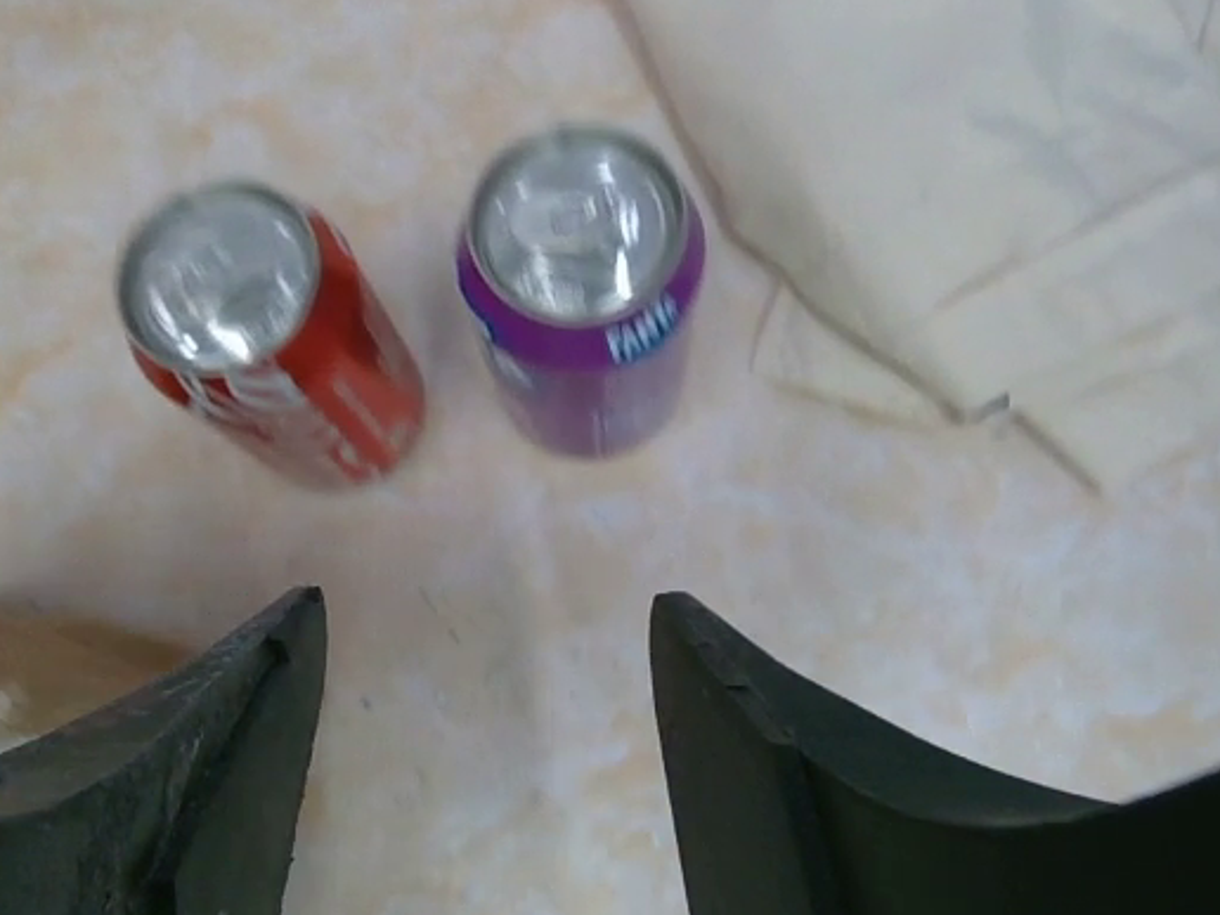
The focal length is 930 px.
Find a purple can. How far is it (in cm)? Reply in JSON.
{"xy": [578, 268], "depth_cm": 22.4}
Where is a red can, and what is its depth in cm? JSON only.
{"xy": [258, 327], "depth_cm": 22.9}
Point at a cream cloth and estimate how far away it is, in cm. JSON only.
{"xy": [982, 126], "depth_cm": 29.5}
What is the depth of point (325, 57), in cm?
38.1
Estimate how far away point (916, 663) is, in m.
0.300
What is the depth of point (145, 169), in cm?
37.9
